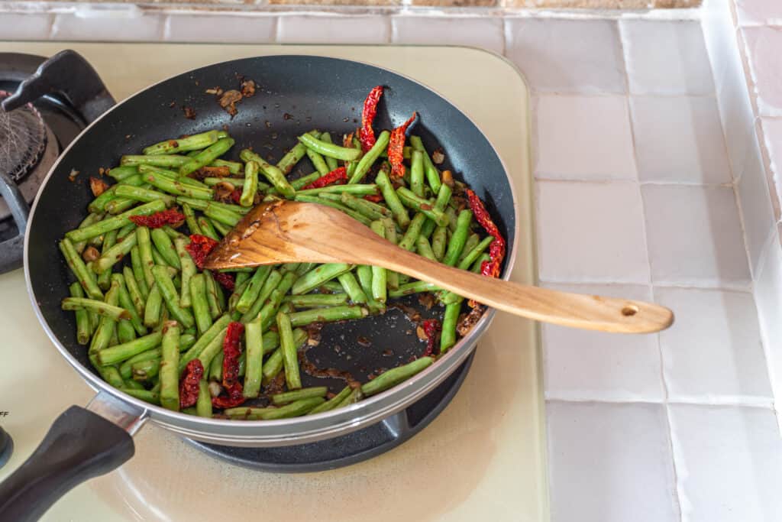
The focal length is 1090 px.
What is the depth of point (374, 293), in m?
0.638
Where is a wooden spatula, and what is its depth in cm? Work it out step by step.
Pixel: (367, 248)
Edges: (236, 226), (664, 326)
Apparent span = √((664 - 236)² + (326 - 226)²) = 440 px
True span ≈ 24.1 cm
Distance from the camera = focal length · true span / apparent span = 1090 · 24.1 / 440 = 59.7 cm
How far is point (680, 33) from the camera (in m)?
0.813
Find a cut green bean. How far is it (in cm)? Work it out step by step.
Pixel: (395, 377)
Edges: (362, 391), (433, 358)
Apparent span = √((433 - 362)² + (391 - 358)²) = 78 px
True span ≈ 4.3 cm
Distance from the camera = focal length · true span / apparent span = 1090 · 4.3 / 78 = 60.1 cm
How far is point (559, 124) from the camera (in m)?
0.767
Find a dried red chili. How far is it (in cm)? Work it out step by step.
Pixel: (492, 231)
Edges: (468, 189), (498, 276)
Apparent span = √((498 - 468)² + (276 - 189)²) = 92 px
True span ≈ 5.4 cm
Distance from the camera = focal length · true span / apparent span = 1090 · 5.4 / 92 = 64.0 cm
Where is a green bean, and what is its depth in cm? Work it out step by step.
Pixel: (114, 222)
Edges: (69, 238), (163, 202)
Apparent span = √((163 - 69)² + (238 - 202)²) = 101 px
True span ≈ 6.2 cm
Distance from the camera = focal length · true span / apparent span = 1090 · 6.2 / 101 = 66.9 cm
